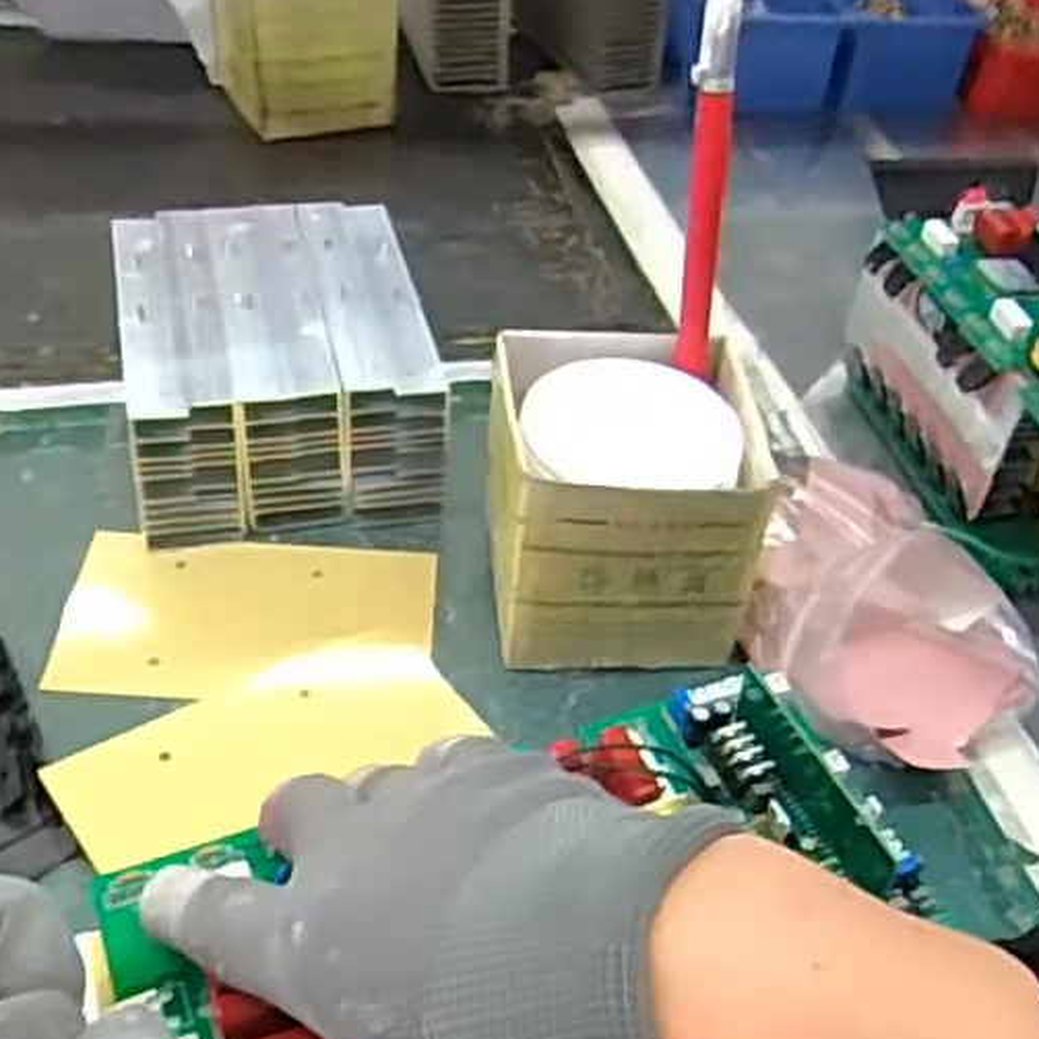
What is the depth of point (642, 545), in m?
0.49
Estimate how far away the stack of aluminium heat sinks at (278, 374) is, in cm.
61.7
